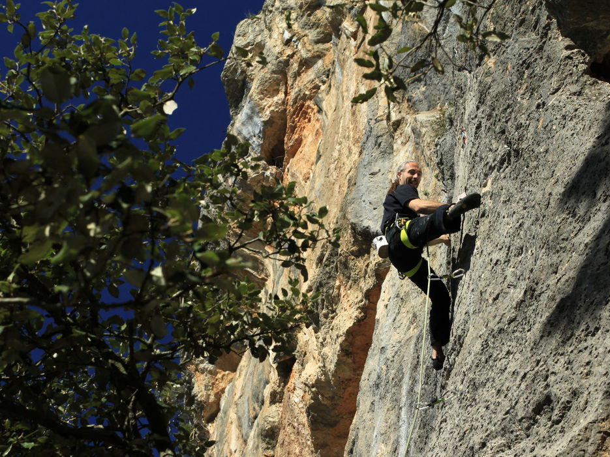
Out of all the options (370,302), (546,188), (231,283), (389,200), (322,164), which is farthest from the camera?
(322,164)

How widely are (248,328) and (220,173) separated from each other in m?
1.27

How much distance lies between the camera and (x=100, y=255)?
2.73 metres

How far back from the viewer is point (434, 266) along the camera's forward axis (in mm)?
6324

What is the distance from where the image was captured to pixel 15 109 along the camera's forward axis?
2.98 m

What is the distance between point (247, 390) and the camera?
13.7 m

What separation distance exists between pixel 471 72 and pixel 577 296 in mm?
2924

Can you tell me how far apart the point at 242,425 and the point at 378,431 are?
7759 mm

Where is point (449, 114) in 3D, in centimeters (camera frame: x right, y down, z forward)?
(151, -119, 729)

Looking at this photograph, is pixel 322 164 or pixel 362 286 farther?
pixel 322 164

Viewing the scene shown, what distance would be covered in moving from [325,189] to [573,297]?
7.73 metres

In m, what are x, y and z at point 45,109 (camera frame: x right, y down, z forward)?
(-1.20, -0.55, 3.23)

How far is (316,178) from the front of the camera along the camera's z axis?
1221 cm

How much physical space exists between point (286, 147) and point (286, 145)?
7cm

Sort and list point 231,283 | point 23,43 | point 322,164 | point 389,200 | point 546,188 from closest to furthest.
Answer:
point 231,283 < point 546,188 < point 23,43 < point 389,200 < point 322,164

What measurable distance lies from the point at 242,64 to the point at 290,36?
3.39 m

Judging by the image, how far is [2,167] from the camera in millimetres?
2777

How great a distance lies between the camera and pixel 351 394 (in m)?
9.23

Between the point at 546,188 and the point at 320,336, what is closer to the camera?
the point at 546,188

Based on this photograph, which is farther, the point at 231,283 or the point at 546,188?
the point at 546,188

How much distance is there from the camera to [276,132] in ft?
52.6

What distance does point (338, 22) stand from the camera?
12.3 m

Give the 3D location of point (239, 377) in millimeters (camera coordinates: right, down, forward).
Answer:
(-1490, 3364, 15784)
